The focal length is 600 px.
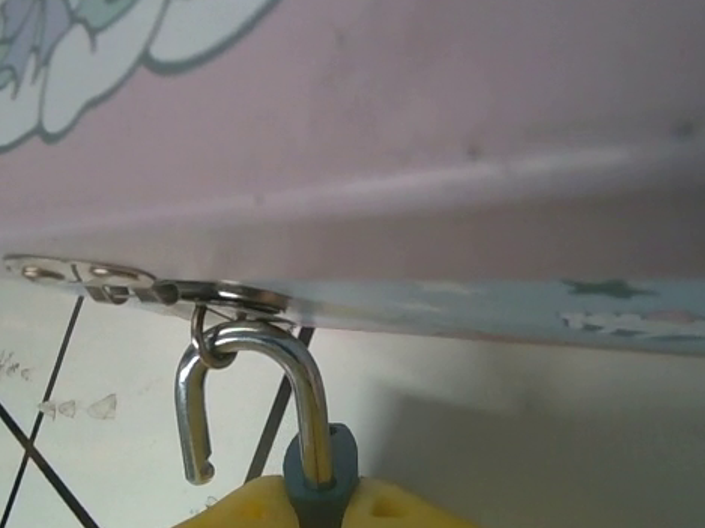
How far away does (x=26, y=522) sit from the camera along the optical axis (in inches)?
6.98

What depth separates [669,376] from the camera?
0.276 feet

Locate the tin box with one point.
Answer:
(430,95)

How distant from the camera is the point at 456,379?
0.338ft

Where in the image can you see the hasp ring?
(199, 340)

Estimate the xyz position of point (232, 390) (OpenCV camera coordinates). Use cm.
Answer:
(-2.8, 2.9, 13.6)

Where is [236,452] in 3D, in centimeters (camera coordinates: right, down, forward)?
(-2.6, 4.2, 13.0)

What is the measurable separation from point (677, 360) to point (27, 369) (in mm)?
199

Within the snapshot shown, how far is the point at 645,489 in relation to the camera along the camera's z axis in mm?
82

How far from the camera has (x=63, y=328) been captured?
0.19 m

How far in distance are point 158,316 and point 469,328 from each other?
102 millimetres

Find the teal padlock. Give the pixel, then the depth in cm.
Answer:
[323,459], 8.5 cm

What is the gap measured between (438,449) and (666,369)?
0.04 m

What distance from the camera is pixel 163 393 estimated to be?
0.15 meters

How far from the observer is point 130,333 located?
16.7 cm

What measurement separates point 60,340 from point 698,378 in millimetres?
181

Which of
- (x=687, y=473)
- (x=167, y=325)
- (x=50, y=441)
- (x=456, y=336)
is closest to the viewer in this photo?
(x=687, y=473)

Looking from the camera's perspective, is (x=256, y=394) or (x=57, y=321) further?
(x=57, y=321)

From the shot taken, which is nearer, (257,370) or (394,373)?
(394,373)

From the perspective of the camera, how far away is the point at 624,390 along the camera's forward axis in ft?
0.29
